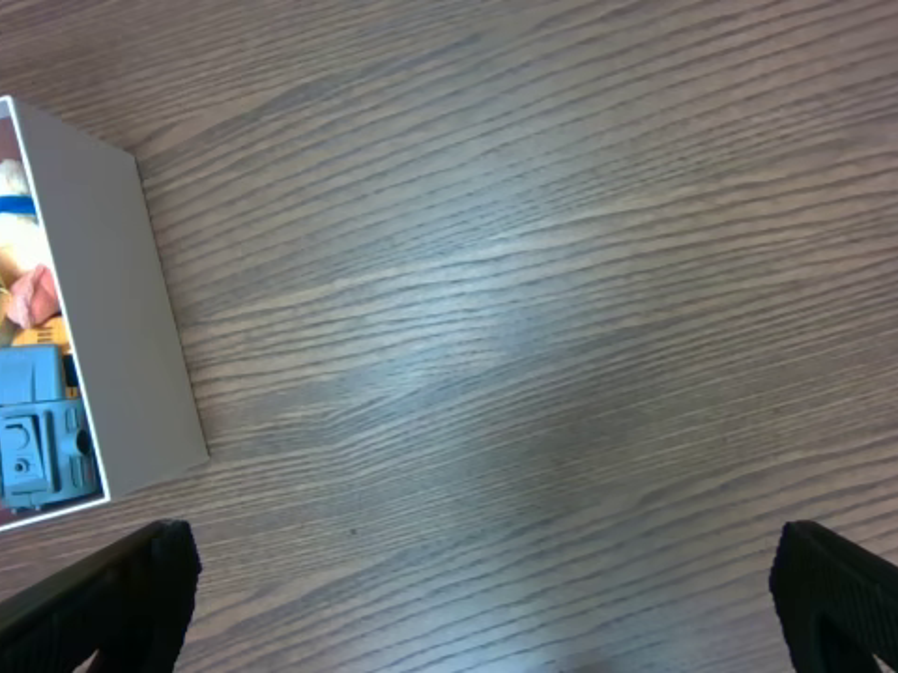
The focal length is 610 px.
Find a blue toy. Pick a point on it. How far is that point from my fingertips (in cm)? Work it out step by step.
Where the fingertips would meet: at (474, 557), depth ≈ 9.5 cm
Blue toy: at (38, 447), depth ≈ 29.2 cm
Forward = object depth − fingertip depth = 29.2 − 9.5 = 19.7 cm
Right of the fingertips ≈ -21.2 cm
Down from the fingertips ≈ 2.0 cm
Total distance = √(forward² + right² + down²) = √(19.7² + (-21.2)² + 2.0²) = 29.0 cm
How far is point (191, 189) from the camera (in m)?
0.362
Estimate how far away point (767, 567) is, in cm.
34.4
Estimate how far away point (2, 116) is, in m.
0.282
